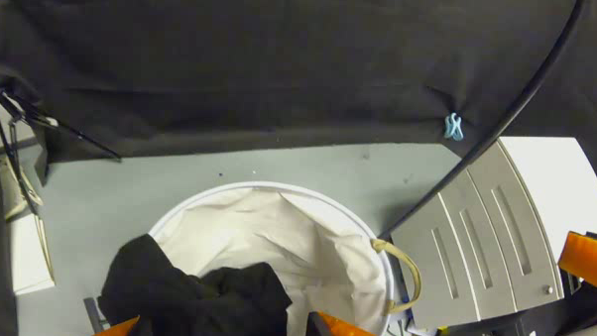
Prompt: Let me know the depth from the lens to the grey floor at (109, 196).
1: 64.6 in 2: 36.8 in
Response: 2

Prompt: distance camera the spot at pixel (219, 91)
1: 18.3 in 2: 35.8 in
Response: 2

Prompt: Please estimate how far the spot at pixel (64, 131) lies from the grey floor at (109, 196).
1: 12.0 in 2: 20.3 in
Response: 1

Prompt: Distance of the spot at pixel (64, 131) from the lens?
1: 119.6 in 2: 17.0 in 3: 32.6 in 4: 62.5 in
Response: 3

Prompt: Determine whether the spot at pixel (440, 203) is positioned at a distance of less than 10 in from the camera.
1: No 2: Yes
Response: 1

